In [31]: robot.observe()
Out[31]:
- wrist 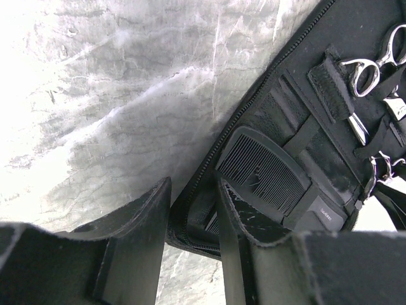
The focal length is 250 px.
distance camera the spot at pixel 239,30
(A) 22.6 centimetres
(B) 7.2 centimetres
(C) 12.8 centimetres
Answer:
C
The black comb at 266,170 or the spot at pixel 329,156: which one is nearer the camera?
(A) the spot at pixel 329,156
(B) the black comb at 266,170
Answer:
B
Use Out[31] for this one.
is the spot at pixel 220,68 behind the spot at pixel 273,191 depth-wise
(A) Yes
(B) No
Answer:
B
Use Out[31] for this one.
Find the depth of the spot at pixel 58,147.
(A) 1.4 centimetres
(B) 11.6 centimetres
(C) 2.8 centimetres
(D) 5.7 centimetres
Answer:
B
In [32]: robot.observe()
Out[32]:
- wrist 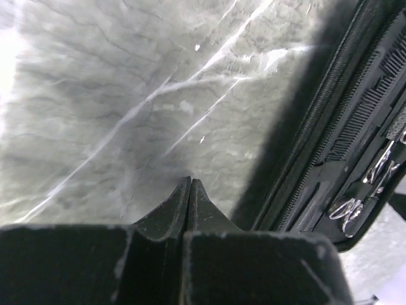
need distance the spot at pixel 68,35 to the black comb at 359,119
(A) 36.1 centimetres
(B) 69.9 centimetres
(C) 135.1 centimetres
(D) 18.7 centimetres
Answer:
D
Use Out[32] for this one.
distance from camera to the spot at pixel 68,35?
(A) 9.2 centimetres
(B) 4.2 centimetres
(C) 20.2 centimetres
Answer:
A
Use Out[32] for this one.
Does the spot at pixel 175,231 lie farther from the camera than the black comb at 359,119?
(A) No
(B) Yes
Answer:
A
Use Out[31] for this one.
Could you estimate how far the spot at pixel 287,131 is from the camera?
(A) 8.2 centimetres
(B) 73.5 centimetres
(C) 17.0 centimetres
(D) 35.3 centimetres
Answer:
C
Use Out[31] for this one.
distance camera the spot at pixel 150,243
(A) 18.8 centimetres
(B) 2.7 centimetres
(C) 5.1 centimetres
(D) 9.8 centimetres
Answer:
D
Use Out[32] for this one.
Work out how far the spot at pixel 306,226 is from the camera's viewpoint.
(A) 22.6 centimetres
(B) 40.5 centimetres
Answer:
A
